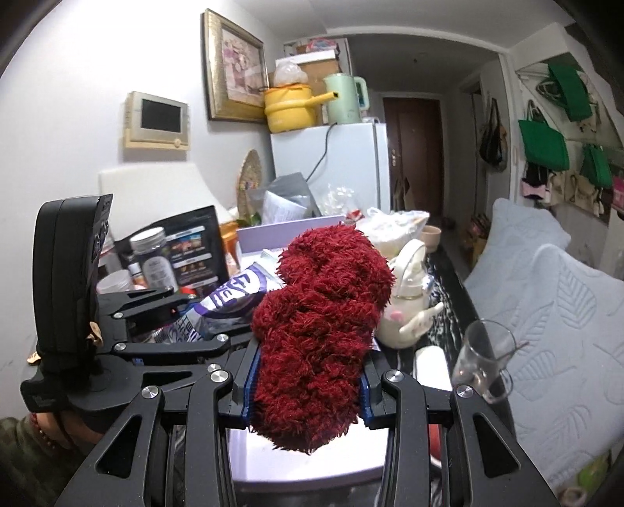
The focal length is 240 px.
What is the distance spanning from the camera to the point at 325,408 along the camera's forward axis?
73 millimetres

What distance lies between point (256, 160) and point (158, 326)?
2.256ft

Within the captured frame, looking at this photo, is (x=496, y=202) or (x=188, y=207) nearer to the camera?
(x=188, y=207)

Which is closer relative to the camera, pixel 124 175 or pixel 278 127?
pixel 124 175

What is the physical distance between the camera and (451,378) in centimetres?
31.0

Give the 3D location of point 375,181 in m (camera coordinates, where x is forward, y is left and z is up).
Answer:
(0.947, -0.291, 0.361)

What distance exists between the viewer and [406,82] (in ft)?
7.456

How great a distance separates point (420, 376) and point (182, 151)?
0.797m

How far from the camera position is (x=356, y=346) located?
0.084 meters

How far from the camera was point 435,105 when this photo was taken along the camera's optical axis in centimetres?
264.5

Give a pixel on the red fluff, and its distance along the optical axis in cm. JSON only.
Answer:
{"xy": [324, 324], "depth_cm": 8.5}

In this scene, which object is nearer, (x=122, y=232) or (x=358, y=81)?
(x=122, y=232)

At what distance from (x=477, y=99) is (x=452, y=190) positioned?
1496 mm

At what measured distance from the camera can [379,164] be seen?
2.985ft

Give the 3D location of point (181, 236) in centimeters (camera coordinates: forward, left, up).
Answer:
(41.3, 24.1, 5.8)

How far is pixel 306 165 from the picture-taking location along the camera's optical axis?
98.0cm

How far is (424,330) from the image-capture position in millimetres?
359

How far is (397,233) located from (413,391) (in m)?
0.430
